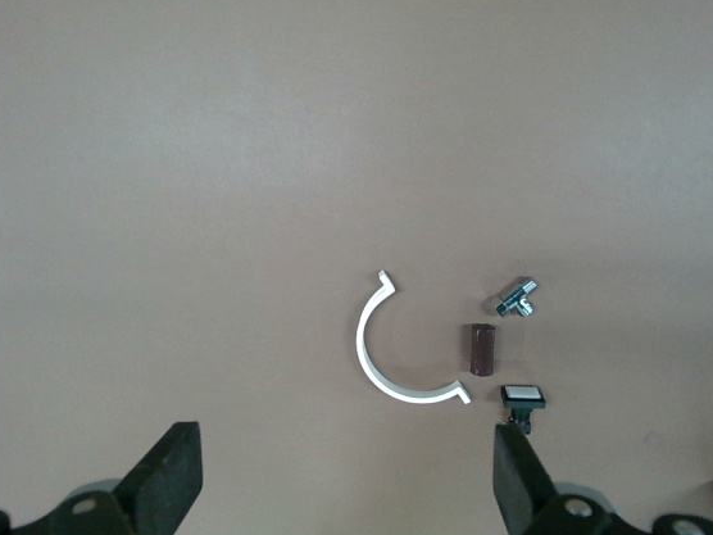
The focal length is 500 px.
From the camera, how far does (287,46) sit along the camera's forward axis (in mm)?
595

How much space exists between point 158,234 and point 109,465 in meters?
0.336

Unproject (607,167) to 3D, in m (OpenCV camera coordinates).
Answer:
(0.302, -0.121, 0.583)

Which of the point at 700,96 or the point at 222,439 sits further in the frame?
the point at 222,439

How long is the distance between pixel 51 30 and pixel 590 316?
2.475 ft

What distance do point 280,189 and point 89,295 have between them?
29.5 centimetres

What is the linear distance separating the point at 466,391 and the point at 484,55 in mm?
411

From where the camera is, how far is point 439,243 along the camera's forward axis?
616mm

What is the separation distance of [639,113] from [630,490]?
1.603 ft

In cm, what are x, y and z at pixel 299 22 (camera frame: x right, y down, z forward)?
(-6.8, -29.1, 58.9)

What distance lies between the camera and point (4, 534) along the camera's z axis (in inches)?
4.12

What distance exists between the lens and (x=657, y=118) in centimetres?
56.9

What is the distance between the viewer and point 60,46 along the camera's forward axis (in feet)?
2.033

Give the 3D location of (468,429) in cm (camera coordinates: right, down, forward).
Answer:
(14.9, 21.4, 65.1)

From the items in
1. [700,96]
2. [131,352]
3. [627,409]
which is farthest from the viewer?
[131,352]

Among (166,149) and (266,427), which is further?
(266,427)

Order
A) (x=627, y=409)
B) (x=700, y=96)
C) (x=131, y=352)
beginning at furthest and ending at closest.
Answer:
1. (x=131, y=352)
2. (x=627, y=409)
3. (x=700, y=96)

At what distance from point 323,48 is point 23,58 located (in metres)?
0.373

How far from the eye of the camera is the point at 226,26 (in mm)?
598

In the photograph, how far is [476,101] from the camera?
1.919 ft

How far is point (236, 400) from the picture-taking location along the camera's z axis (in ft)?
2.211

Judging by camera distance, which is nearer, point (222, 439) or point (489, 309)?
point (489, 309)

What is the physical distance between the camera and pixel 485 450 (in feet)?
2.147
